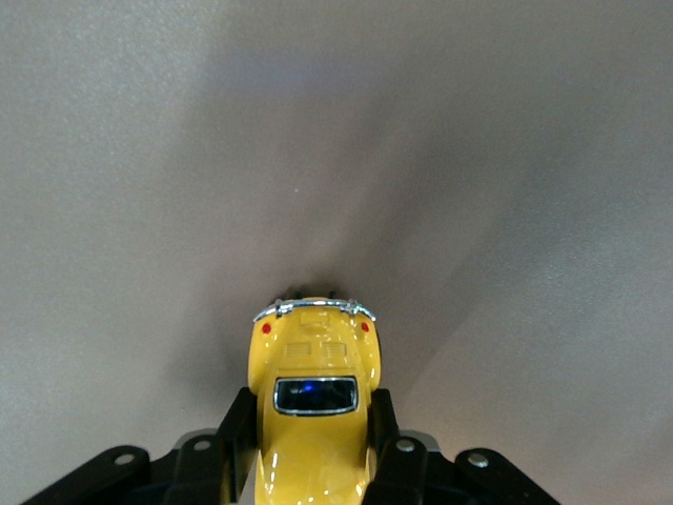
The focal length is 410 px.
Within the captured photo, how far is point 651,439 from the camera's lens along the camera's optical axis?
0.209 meters

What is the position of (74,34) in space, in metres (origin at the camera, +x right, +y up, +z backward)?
(-0.070, 0.058, -0.106)

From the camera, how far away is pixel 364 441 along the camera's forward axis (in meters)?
0.129

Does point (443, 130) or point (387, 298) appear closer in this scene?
point (443, 130)

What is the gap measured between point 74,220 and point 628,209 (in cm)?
19.0

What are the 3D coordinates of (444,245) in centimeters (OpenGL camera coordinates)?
(3.7, 0.4, -14.5)

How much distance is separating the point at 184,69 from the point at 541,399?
7.61 inches

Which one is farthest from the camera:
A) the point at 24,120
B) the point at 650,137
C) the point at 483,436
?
the point at 483,436

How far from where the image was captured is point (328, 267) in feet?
0.471

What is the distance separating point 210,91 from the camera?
115 mm

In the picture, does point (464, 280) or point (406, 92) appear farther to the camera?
point (464, 280)

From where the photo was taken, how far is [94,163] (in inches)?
4.71

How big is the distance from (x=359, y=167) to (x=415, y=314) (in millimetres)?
61

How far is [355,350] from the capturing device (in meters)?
0.134

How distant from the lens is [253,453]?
0.479 ft

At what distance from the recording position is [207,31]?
109 mm

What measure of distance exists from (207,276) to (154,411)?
6.6cm
